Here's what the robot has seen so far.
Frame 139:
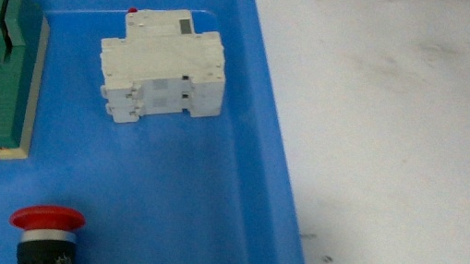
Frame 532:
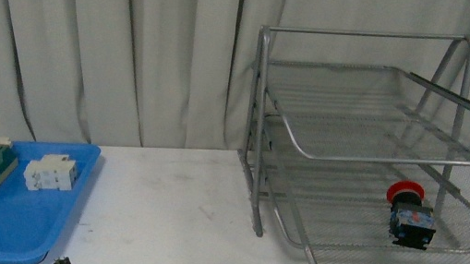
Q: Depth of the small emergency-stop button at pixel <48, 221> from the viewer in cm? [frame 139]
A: 18.4 cm.
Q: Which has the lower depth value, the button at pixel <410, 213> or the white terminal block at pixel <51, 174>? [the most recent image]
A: The button.
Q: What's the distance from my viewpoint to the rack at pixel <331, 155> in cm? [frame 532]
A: 41.1 cm.
